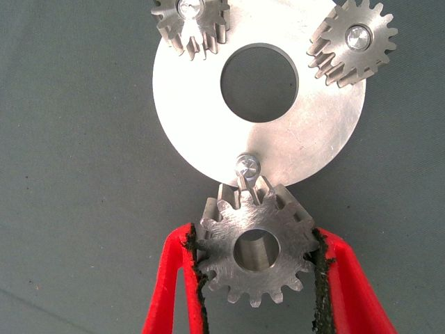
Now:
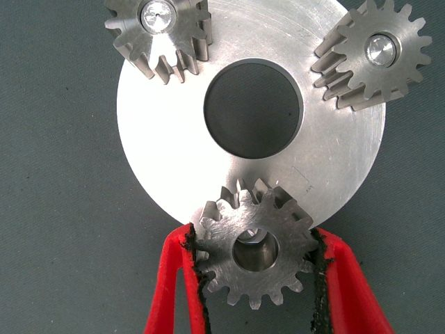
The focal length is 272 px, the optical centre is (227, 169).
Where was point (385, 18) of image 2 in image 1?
[362, 13]
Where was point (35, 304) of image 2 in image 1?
[88, 230]
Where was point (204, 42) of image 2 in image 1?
[223, 28]
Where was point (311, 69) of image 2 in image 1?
[306, 53]
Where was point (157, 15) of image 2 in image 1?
[190, 6]
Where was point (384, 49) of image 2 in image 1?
[361, 36]
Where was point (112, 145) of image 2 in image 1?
[149, 109]
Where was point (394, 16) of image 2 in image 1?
[369, 12]
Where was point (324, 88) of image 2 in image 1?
[316, 68]
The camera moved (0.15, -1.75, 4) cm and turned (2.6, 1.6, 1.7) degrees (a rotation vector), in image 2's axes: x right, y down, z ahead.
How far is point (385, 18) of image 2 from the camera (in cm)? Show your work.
In image 1: (362, 13)
Lens distortion: small
Corrected for the turn = (362, 13) rotated by (-2.6, -1.6, -1.7) degrees = (345, 27)
Disparity in x = 345 - 385 = -40 px
Pixels from centre = 345 - 227 = 118 px
Depth = (focal length × move right - pixels from centre × move ahead) / disparity = (272 × 0.15 - 118 × 4) / (-40) = (40.8 - 472) / (-40) = -431.2 / (-40) = 10.8 cm
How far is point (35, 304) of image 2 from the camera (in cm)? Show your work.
In image 1: (88, 230)
Lens distortion: small
Corrected for the turn = (88, 230) rotated by (-2.6, -1.6, -1.7) degrees = (79, 248)
Disparity in y = 248 - 304 = -56 px
Pixels from centre = 248 - 169 = 79 px
Depth = (focal length × move down - pixels from centre × move ahead) / disparity = (272 × (-1.75) - 79 × 4) / (-56) = (-476 - 316) / (-56) = -792 / (-56) = 14.1 cm
